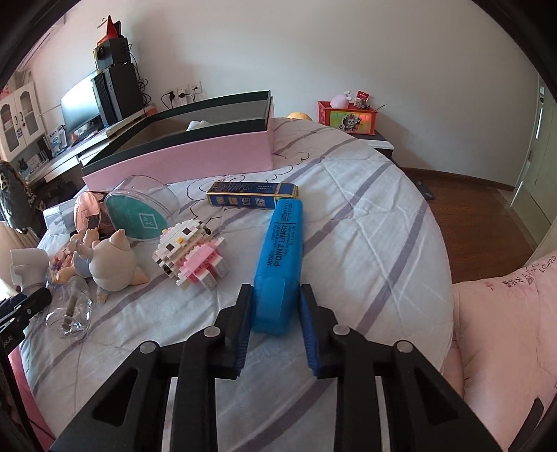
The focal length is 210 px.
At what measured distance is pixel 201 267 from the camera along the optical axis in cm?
12.3

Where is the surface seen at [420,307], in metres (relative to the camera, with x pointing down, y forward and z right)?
(0.042, 0.103, 0.088)

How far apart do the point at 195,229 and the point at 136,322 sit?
0.248 ft

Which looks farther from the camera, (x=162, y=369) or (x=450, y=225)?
(x=450, y=225)

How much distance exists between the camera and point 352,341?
6.9cm

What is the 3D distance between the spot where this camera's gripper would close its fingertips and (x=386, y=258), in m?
0.08

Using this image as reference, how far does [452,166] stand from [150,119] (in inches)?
85.16

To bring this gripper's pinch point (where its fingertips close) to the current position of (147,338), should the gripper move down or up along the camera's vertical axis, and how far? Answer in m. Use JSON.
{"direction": "down", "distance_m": 0.025}

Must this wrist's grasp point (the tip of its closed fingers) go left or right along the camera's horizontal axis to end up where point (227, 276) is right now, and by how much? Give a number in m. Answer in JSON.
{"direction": "left", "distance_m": 0.031}

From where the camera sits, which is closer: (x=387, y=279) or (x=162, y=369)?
(x=162, y=369)

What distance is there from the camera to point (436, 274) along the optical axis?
116 mm

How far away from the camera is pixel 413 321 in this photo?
3.85 inches

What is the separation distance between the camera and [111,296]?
12.6 centimetres

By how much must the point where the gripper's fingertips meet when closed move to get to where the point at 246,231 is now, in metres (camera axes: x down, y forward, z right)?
(-0.042, 0.032, -0.022)

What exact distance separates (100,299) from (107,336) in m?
0.03

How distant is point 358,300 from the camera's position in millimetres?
113

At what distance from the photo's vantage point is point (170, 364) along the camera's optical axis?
0.06m

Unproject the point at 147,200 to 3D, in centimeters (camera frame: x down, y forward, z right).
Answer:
(-2.9, 14.2, -9.7)

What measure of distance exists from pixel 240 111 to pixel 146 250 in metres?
0.34

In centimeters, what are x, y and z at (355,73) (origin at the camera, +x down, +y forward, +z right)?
(-103.2, 97.3, 50.7)

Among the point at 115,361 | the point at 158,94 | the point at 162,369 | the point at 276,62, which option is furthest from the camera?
the point at 158,94

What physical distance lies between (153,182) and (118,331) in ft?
0.40

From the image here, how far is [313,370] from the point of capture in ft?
0.22

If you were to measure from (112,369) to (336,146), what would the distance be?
31.6 centimetres

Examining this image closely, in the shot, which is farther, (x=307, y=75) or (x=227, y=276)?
(x=307, y=75)

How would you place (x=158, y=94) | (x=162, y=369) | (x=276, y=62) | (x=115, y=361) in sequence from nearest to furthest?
(x=162, y=369) < (x=115, y=361) < (x=276, y=62) < (x=158, y=94)

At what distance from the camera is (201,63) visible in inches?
36.73
